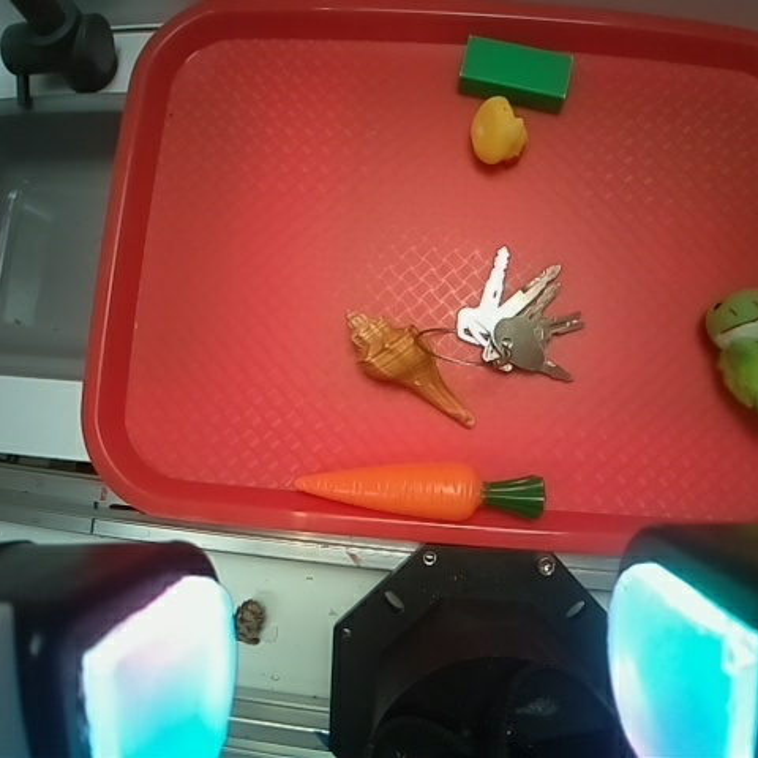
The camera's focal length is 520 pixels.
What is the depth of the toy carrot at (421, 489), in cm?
26.0
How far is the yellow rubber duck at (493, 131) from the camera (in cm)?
28.4
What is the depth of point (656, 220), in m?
0.288
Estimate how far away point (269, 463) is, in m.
0.286
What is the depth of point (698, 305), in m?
0.283
